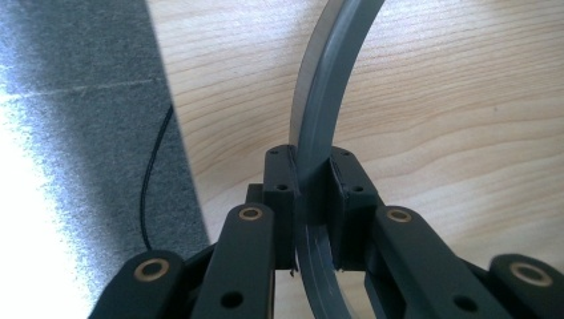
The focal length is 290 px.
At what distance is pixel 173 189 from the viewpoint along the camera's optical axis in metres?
0.79

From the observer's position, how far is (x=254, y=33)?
0.15m

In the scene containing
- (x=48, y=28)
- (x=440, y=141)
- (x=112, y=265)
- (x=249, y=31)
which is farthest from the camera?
(x=112, y=265)

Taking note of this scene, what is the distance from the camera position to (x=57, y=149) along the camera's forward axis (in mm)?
725

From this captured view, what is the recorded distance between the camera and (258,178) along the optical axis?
0.17 metres

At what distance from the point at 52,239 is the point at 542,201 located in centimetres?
100.7

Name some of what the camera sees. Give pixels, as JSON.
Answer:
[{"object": "grey band", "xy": [329, 100]}, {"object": "black cable", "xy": [149, 169]}]

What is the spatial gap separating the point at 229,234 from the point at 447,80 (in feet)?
0.53

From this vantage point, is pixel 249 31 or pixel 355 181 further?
pixel 249 31

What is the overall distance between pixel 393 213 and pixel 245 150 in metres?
0.10

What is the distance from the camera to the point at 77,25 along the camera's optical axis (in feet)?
2.20

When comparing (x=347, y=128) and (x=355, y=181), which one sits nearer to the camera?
(x=355, y=181)

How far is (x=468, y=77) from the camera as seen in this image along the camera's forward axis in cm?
17.0

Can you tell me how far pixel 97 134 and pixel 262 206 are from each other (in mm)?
806

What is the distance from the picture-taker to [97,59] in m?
0.69

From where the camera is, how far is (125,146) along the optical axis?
0.75 metres

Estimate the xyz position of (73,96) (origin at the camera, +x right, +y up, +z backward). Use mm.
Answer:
(-511, 155, -703)

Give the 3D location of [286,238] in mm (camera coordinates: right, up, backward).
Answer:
(1, -22, -81)
